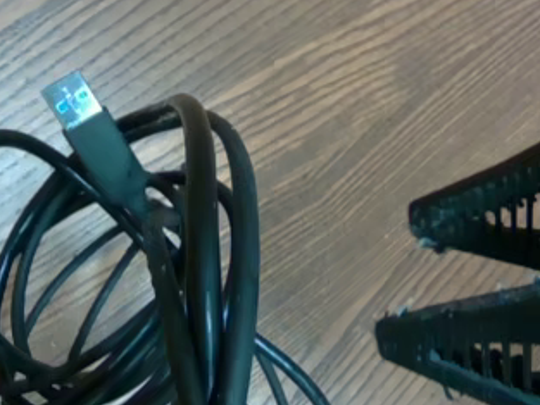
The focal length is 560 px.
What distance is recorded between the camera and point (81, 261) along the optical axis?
0.307 m

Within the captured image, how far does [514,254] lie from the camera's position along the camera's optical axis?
201 mm

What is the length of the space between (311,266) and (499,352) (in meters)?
0.217

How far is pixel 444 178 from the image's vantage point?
42.9 cm

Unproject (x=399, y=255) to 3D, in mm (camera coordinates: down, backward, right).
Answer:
(38, -402, 90)

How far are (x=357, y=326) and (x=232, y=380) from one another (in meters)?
0.314

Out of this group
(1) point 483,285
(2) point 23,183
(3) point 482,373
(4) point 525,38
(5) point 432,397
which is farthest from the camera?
(4) point 525,38

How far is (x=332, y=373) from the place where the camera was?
1.202 feet

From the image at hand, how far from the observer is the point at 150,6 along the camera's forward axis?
13.71 inches

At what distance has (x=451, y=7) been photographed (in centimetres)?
45.5

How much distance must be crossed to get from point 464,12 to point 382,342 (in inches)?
14.56

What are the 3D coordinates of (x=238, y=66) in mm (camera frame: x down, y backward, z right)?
(-88, -368, -21)

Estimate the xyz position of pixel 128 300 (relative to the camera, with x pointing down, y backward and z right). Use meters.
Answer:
(0.057, -0.316, -0.082)

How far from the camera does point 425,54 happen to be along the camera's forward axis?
43.7cm

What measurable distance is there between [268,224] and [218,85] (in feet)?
0.311

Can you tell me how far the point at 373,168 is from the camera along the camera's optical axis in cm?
40.3

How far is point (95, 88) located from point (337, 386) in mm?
242

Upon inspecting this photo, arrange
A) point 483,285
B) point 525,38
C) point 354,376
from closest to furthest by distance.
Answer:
1. point 354,376
2. point 483,285
3. point 525,38

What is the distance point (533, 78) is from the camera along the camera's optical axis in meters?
0.483

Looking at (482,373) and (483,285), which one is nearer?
(482,373)

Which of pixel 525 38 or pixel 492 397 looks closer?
pixel 492 397

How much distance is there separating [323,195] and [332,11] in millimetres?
132

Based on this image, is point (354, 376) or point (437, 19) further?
point (437, 19)
